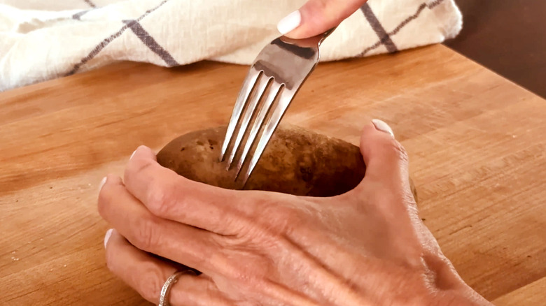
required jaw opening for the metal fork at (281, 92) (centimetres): 2.4
